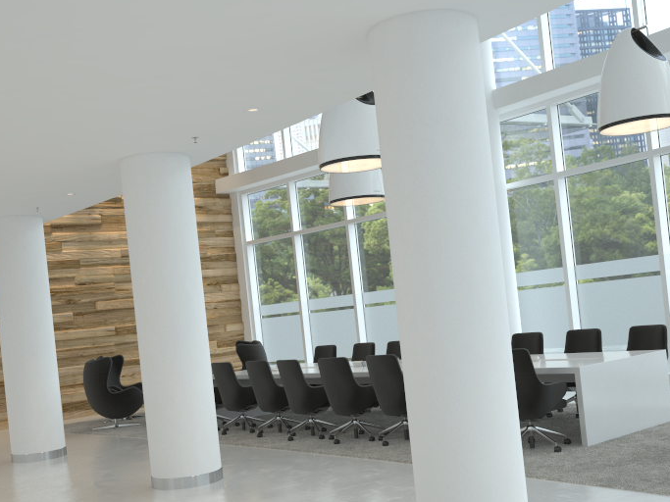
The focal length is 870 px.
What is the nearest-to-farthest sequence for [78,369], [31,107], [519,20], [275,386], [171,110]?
[519,20] → [31,107] → [171,110] → [275,386] → [78,369]

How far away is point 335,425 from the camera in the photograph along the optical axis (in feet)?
33.9

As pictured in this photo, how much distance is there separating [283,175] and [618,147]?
7.19m

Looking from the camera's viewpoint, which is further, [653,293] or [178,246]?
[653,293]

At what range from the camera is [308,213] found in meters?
17.6

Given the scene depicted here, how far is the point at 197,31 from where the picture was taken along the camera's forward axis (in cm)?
498

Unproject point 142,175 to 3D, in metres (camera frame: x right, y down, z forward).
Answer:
(-1.77, -0.69, 8.09)

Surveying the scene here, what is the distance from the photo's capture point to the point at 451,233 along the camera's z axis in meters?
4.91

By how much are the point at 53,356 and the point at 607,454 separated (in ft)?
23.3

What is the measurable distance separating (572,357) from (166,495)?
4348 millimetres

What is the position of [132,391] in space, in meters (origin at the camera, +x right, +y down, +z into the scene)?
(-3.17, 2.21, 13.60)

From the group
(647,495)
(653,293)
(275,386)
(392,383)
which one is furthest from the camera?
(653,293)

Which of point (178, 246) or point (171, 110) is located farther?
point (178, 246)

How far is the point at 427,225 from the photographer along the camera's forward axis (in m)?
4.94

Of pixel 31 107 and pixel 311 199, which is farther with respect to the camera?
pixel 311 199

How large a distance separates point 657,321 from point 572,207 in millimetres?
2138

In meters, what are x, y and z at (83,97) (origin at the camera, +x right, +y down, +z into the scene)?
(-1.72, -1.05, 6.07)

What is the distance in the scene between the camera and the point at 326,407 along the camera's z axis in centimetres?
1040

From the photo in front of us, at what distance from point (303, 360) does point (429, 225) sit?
13142 millimetres

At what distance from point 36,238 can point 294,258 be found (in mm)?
7145

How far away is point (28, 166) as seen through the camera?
8161 mm

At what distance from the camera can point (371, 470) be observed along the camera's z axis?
780 cm

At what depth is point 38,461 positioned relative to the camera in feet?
35.4
